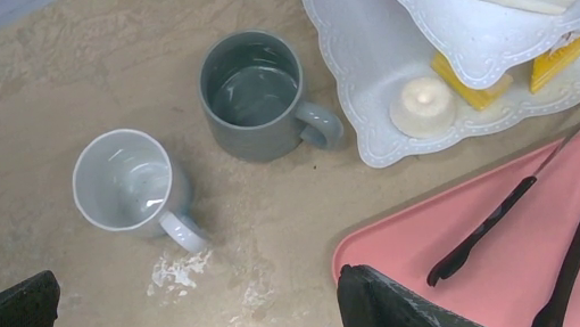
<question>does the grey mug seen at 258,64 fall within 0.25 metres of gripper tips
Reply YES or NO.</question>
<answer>NO</answer>
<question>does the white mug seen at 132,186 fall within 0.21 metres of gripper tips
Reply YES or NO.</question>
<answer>NO</answer>
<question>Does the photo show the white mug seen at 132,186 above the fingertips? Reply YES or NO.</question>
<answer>YES</answer>
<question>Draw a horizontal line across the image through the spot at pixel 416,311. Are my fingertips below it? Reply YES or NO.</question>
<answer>NO</answer>
